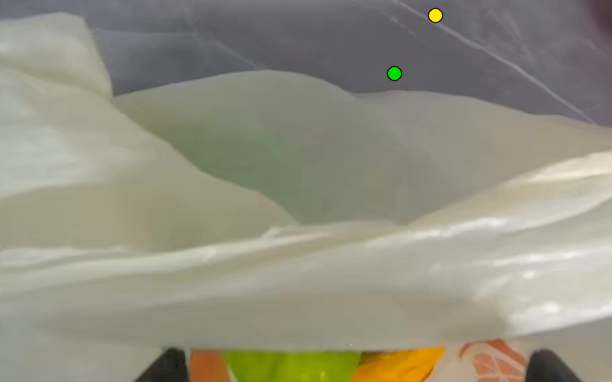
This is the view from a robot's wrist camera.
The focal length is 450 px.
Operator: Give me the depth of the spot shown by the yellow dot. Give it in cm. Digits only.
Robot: 34.4
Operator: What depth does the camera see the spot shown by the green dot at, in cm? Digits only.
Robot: 32.8
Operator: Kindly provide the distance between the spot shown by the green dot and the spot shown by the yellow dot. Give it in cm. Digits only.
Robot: 6.6
